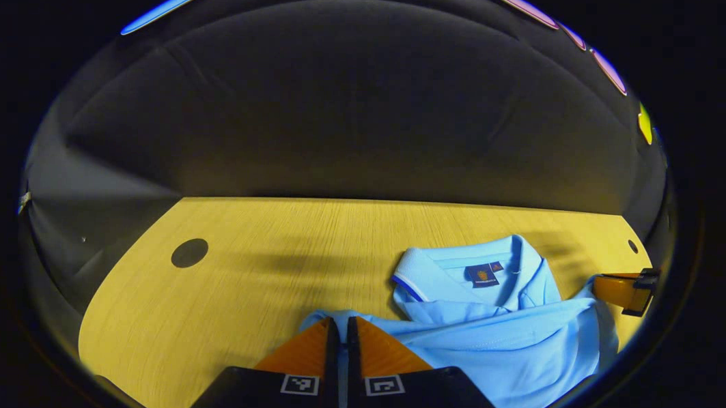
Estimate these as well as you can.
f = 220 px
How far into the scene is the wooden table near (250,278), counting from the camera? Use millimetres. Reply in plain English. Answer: The wooden table near (250,278) lies at roughly 172 mm from the camera.
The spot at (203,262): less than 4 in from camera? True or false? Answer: false
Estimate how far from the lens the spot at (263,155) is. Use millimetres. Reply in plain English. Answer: Measured from the camera, the spot at (263,155) is 209 mm away.
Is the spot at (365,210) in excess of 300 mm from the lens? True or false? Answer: false
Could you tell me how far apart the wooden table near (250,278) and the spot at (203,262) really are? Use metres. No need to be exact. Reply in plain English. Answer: In the real scene, the wooden table near (250,278) and the spot at (203,262) are separated by 0.06 m, point to point.
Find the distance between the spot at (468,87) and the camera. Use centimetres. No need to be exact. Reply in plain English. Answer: Seen from the camera, the spot at (468,87) lies at a depth of 16 cm.
